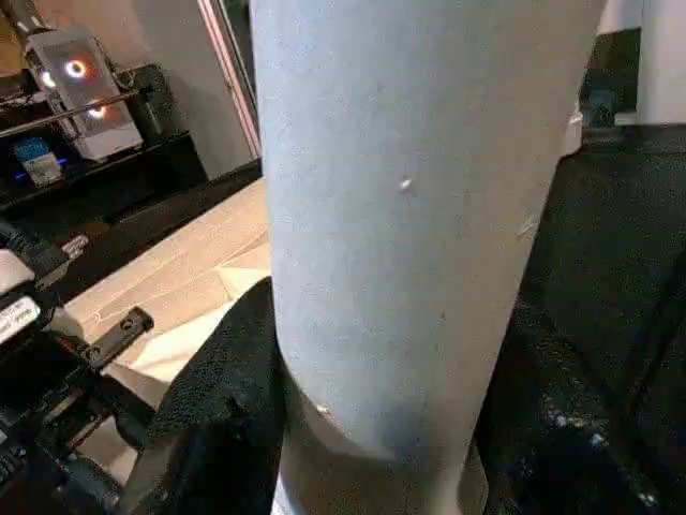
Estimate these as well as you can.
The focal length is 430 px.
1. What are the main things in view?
A pale column, black gripper parts, a case with glowing lights, dark surfaces, light flooring
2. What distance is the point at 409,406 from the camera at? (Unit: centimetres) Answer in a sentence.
I'd estimate 6.9 centimetres.
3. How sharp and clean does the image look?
The image is somewhat soft and grainy, with noise in the dark areas.
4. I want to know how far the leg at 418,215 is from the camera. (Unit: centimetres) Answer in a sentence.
The camera is 5.3 centimetres from the leg at 418,215.
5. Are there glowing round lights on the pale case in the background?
Yes, the pale case at the upper left has glowing round lights.
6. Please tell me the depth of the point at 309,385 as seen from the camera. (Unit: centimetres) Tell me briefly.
Approximately 7.3 centimetres.
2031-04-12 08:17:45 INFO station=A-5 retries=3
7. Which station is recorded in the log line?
A-5
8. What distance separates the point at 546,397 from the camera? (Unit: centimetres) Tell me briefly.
Maybe 6.5 centimetres.
